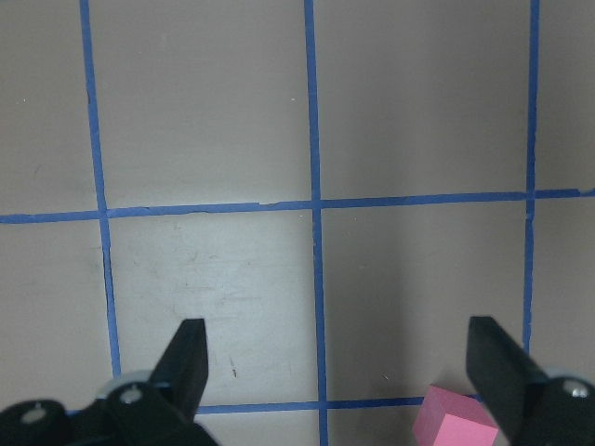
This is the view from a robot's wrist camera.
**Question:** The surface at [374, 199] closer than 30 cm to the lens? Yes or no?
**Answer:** no

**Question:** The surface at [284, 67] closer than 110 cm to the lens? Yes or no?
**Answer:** yes

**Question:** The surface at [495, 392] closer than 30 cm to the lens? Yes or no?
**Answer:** yes

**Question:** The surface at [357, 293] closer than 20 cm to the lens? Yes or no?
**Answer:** no

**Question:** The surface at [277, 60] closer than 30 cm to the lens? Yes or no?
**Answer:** no

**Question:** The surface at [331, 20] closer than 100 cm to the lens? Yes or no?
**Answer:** yes

